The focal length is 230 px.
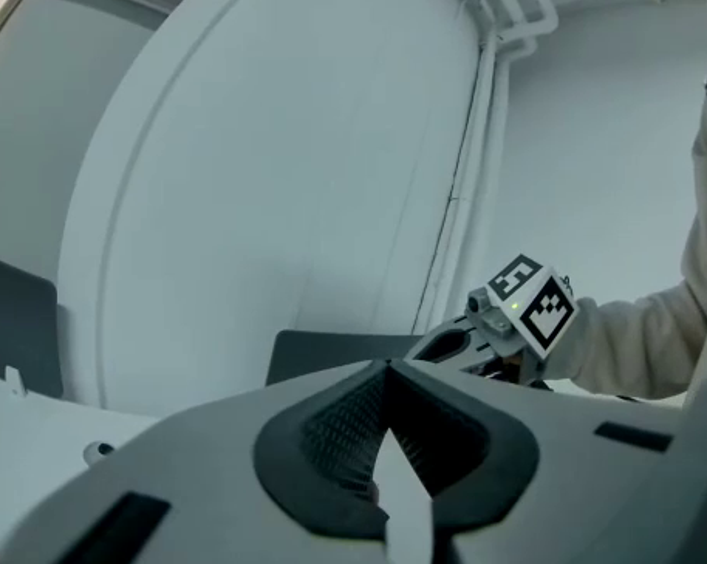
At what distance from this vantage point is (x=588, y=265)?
589 mm

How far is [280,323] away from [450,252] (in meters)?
0.664

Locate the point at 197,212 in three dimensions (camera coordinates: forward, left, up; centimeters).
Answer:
(44.9, 34.0, 13.9)

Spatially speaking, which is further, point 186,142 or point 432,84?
point 432,84

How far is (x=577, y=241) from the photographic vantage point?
0.626 m

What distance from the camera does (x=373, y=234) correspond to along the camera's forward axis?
72.4 centimetres

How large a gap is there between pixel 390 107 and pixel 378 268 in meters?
0.550

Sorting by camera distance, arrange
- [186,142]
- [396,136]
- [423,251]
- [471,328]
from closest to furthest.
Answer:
1. [471,328]
2. [186,142]
3. [396,136]
4. [423,251]

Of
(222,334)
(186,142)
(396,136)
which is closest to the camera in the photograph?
(186,142)

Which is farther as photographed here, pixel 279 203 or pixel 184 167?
pixel 279 203

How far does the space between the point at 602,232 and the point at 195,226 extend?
1240 mm

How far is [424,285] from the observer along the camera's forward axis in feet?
3.029

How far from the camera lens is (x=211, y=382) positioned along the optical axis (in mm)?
546

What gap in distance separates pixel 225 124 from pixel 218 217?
209 millimetres

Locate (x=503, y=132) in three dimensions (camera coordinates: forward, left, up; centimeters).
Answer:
(89.1, -76.2, 76.6)

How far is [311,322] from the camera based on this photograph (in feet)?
2.195

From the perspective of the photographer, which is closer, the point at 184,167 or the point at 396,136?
the point at 184,167

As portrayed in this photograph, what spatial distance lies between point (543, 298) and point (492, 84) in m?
1.456

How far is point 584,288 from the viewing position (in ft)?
1.965

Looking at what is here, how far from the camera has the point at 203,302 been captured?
50.2cm

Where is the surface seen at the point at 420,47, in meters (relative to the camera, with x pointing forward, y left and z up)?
(0.626, -0.236, 0.936)

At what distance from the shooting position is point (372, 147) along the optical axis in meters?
0.641

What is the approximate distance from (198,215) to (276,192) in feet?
0.602
